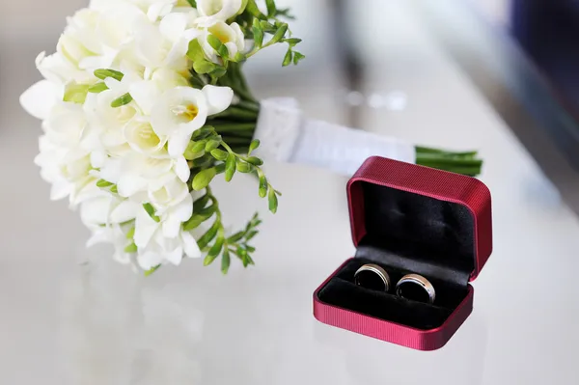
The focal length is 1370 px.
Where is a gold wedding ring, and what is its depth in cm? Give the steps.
Position in the image: (372, 278)
Endpoints: (355, 273), (390, 283)
Size in pixels = √((390 − 355)² + (283 − 273)²) = 36 px
True size ≈ 2.1 cm
Distance from the camera = focal length × true size ÷ size in pixels = 1370 × 2.1 ÷ 36 = 79.9 cm
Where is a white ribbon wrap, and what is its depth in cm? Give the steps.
Position in the image: (319, 141)
Endpoints: (258, 127), (414, 160)
Size in pixels = √((414 − 258)² + (160 − 127)²) = 159 px
True size ≈ 10.2 cm
Distance from the camera = focal length × true size ÷ size in pixels = 1370 × 10.2 ÷ 159 = 87.9 cm
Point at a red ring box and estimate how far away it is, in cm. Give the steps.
Position in the image: (408, 245)
Endpoints: (377, 338), (441, 172)
Size in pixels = √((441 − 377)² + (338 − 172)²) = 178 px
True size ≈ 10.1 cm
Distance from the camera = focal length × true size ÷ size in pixels = 1370 × 10.1 ÷ 178 = 77.7 cm
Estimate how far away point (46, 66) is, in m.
0.782
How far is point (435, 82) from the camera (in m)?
1.053
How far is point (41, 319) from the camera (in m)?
0.822
